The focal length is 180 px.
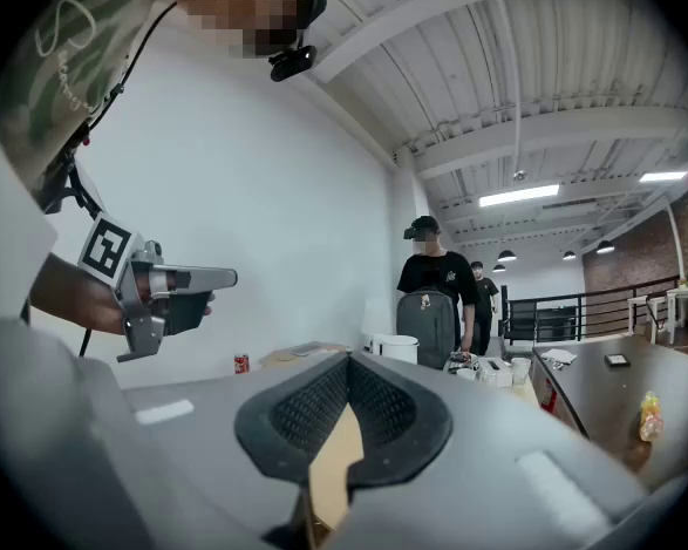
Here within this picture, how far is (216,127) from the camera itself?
0.573m

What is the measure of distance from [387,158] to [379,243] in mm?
1002

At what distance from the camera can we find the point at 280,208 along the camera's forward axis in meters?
0.850

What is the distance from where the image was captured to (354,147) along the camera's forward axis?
55.56 inches

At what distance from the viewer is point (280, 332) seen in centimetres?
80.7

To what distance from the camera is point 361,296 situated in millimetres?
1309

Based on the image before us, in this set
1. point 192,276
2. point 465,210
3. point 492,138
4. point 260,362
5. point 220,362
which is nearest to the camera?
point 192,276

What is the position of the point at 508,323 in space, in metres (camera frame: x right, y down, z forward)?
(3.883, 1.187, 3.241)

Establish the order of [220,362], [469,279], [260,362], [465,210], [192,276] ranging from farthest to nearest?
[465,210] > [469,279] > [260,362] > [220,362] > [192,276]

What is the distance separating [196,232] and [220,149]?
16.18 inches

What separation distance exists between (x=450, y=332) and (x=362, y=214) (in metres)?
1.070

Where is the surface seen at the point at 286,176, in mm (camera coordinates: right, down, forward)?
(-321, -544, 881)

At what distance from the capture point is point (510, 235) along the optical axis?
3.678 meters

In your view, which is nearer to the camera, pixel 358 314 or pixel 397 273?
pixel 358 314

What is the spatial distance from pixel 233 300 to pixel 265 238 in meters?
0.314

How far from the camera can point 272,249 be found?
80.8 cm

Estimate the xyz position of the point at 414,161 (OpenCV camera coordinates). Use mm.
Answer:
(908, -1470, 1954)

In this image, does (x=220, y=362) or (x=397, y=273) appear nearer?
(x=220, y=362)

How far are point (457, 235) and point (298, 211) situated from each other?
525.8 cm

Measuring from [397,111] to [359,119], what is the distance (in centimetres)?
53.8

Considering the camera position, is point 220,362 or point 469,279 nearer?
point 220,362

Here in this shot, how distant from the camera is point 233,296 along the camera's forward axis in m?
0.658

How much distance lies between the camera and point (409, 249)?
1.709 meters
